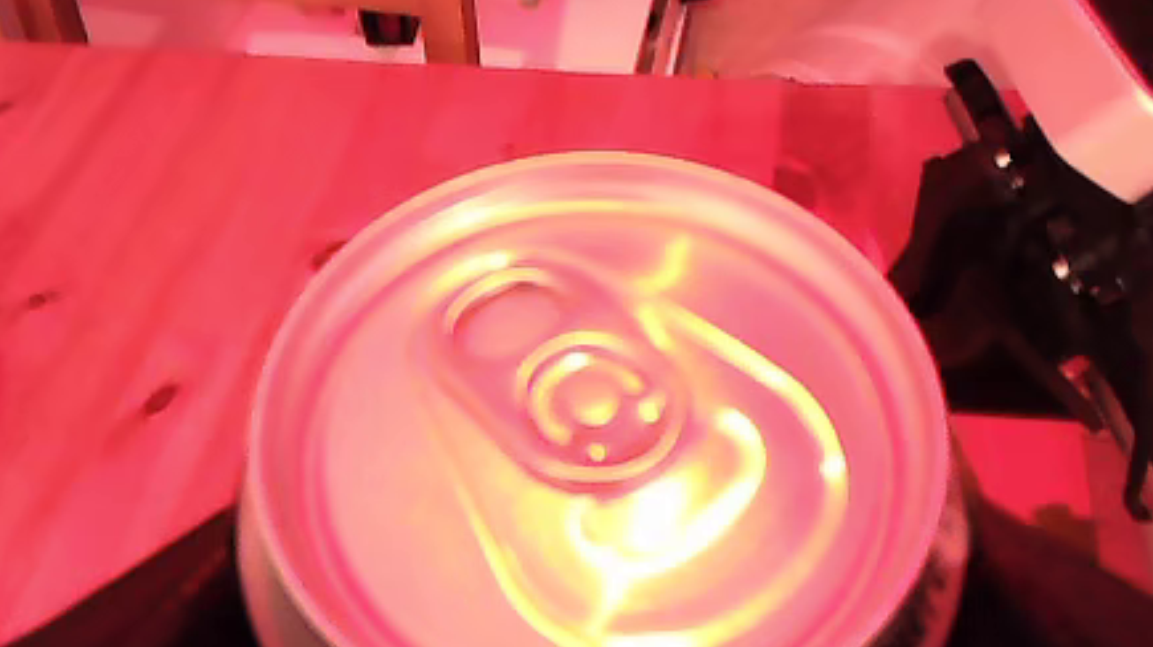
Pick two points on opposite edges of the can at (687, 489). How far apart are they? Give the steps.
Actual span ~ 5.5 cm
Opposite edges: (239, 568), (947, 444)
Span in pixels = sqrt((947 - 239)**2 + (568 - 444)**2) = 719 px
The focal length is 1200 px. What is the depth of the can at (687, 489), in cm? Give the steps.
Distance = focal length * actual span / span in pixels = 1200 * 5.5 / 719 = 9.2 cm
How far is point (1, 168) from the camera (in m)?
0.675
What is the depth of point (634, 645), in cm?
8.0
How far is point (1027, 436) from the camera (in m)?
0.498
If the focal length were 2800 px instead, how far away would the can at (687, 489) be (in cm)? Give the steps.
Distance = focal length * actual span / span in pixels = 2800 * 5.5 / 719 = 21.4 cm
